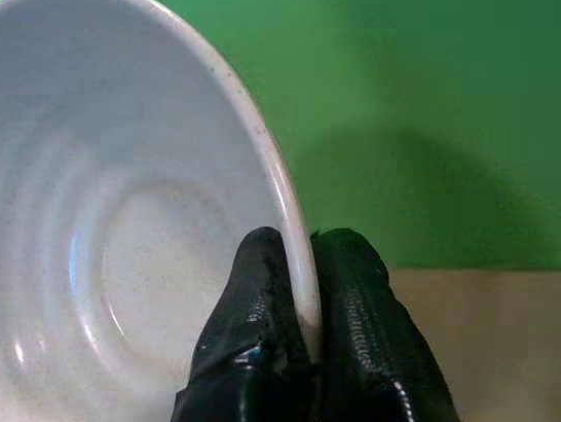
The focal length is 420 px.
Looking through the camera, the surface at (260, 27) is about 18.6 cm away.
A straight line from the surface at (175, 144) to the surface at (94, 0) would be 4.4 cm long.
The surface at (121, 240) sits 14.4 cm from the camera.
